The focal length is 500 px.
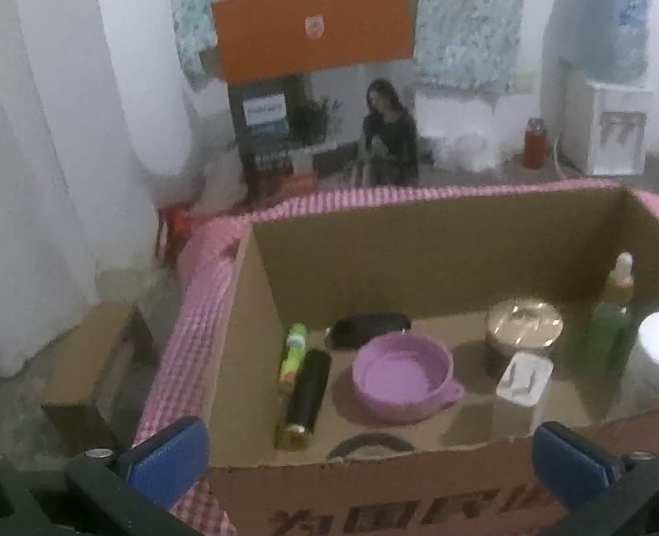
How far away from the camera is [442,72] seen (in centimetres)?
168.3

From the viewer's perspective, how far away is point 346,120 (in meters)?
1.156

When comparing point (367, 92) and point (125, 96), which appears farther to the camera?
point (125, 96)

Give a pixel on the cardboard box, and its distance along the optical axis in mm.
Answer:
(436, 508), 214 mm

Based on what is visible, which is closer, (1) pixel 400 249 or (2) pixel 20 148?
(1) pixel 400 249

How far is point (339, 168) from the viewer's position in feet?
4.005

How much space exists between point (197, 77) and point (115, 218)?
64.0 centimetres

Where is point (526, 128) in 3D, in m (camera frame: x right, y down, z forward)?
(0.698, -0.514, 1.667)

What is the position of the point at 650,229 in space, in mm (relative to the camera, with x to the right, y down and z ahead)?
(235, -32, 317)

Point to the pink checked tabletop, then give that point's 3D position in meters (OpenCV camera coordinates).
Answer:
(181, 360), at (-0.124, 0.075, 0.405)

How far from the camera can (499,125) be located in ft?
5.809

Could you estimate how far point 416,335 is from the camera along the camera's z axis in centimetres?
36.6

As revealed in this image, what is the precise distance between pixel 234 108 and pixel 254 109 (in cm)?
4.7

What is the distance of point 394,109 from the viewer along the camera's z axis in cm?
114.8

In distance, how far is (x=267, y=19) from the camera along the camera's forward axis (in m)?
0.989

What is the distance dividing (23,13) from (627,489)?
5.010ft

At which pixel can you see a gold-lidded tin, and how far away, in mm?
(523,325), 329 mm

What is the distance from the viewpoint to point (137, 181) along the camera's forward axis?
4.462ft

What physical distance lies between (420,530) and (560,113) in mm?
1847

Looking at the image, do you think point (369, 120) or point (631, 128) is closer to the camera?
point (369, 120)
